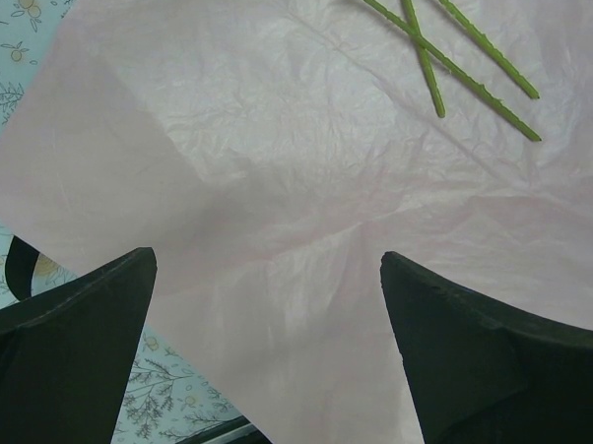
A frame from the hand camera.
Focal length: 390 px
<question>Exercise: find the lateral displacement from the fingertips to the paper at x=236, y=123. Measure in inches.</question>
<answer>1.0 in to the left</answer>
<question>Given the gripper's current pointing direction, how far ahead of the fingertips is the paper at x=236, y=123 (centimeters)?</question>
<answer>roughly 16.3 cm</answer>
